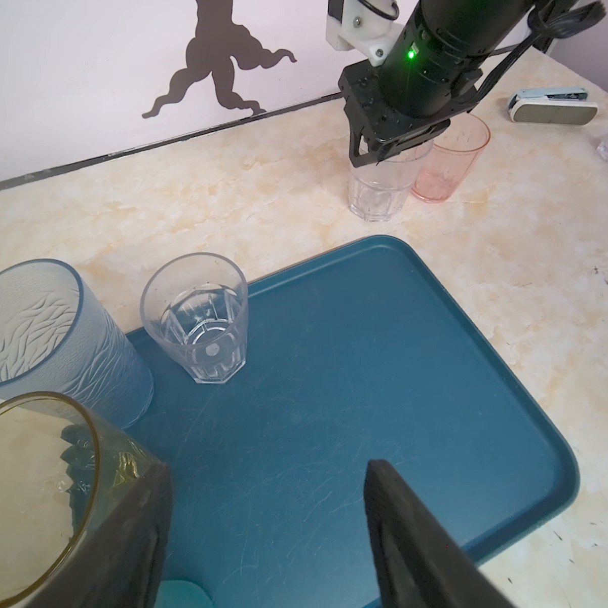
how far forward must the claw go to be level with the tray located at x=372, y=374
0.186m from the fingertips.

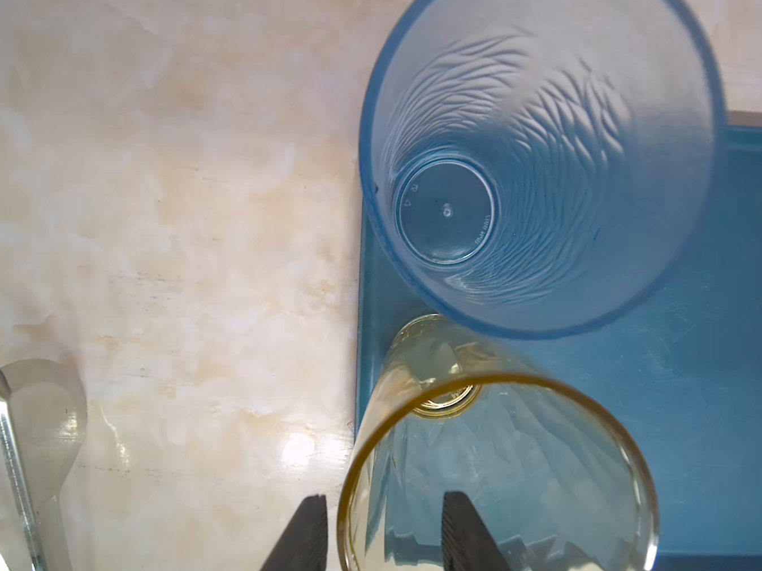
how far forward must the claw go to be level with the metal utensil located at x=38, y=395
0.100m from the fingertips.

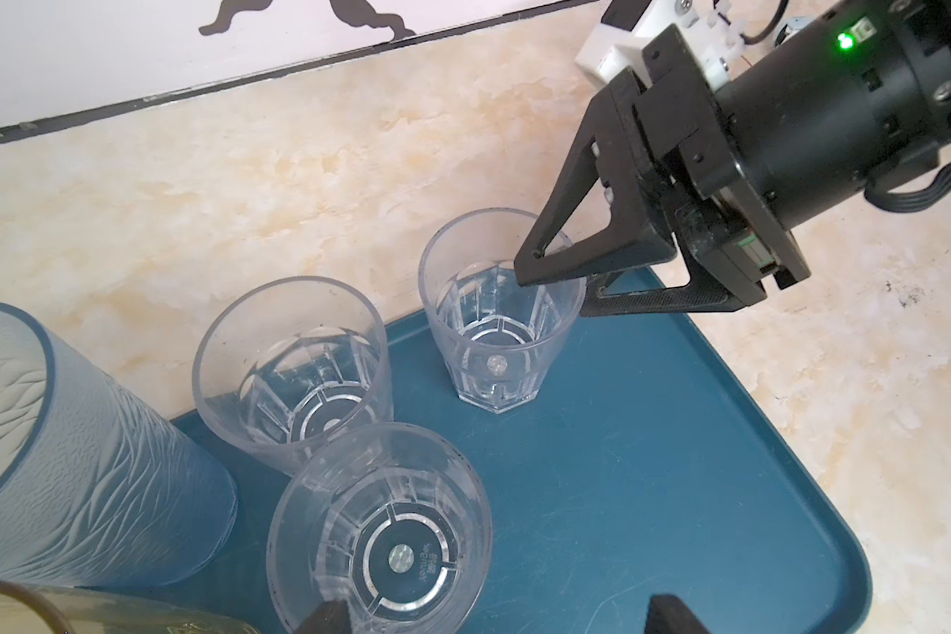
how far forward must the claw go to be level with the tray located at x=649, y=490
0.157m from the fingertips.

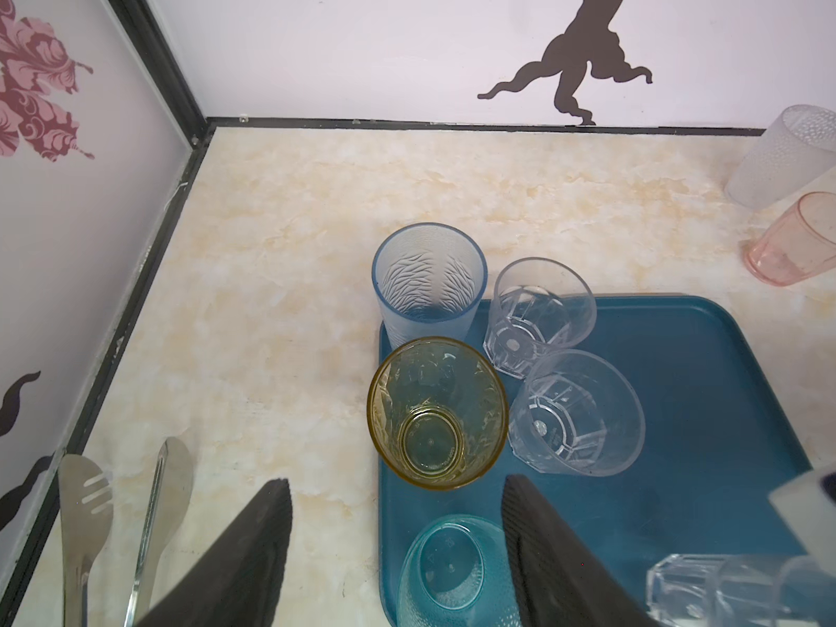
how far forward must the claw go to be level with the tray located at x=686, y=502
0.133m from the fingertips.

